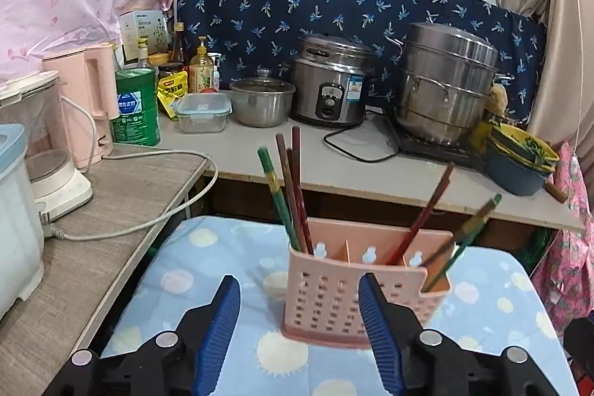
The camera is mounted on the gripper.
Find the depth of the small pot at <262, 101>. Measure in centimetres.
78.2 cm

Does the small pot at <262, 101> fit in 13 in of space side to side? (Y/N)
Y

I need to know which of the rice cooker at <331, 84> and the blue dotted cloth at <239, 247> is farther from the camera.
The rice cooker

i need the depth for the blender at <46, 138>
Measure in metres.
0.433 m

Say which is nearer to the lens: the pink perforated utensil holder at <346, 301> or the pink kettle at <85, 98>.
The pink perforated utensil holder

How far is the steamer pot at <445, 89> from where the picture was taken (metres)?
0.662 m

